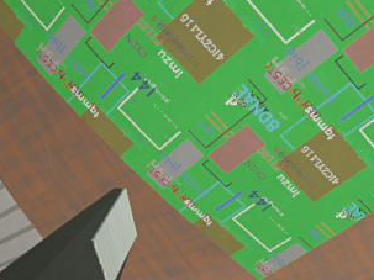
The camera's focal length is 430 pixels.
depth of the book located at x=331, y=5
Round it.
12 centimetres
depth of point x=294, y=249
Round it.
17 centimetres
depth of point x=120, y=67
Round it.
15 centimetres
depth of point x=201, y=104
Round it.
15 centimetres
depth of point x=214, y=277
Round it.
22 centimetres
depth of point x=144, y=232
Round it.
22 centimetres
